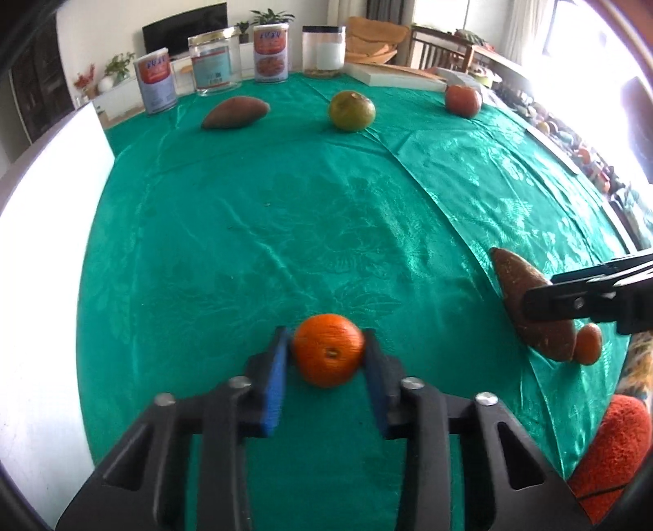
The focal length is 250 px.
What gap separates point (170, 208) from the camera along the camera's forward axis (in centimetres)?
17.5

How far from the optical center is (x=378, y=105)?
1.007 ft

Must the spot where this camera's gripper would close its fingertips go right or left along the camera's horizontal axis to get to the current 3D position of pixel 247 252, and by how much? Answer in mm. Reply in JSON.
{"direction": "left", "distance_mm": 48}

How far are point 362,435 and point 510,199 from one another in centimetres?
26.2

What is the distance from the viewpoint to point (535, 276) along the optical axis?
0.385ft

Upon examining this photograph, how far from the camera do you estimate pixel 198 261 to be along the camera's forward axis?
150 millimetres

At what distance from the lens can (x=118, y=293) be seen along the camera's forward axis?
13.2 centimetres

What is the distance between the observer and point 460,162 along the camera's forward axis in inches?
9.24

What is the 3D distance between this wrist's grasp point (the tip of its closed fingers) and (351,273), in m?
0.04

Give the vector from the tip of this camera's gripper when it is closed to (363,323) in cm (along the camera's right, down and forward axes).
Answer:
(2.2, -0.6, 0.3)

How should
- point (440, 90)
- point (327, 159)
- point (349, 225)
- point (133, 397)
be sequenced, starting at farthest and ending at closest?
point (440, 90)
point (327, 159)
point (349, 225)
point (133, 397)

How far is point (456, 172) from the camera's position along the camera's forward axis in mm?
221

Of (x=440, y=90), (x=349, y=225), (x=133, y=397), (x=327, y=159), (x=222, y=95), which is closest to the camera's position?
(x=133, y=397)

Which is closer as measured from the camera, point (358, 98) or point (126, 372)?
point (126, 372)

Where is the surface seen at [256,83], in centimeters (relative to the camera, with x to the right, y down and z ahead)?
(-12.6, -35.0, 36.3)

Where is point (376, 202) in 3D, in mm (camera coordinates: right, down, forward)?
(41, -52, 186)

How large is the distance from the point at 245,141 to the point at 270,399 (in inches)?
9.64

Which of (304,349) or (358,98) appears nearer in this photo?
(304,349)

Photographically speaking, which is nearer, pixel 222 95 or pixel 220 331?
pixel 220 331

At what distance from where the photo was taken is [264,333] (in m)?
0.13

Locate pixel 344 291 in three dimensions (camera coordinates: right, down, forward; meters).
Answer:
(0.012, 0.012, 0.144)

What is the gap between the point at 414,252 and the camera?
16.1cm

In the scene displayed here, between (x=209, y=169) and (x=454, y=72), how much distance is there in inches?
24.06

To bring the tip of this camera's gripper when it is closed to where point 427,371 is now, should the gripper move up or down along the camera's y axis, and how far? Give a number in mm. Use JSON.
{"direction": "down", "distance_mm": 19}

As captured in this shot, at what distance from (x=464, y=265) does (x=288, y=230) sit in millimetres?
125

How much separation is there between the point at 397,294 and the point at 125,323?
6.80 inches

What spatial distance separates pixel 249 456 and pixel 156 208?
195 millimetres
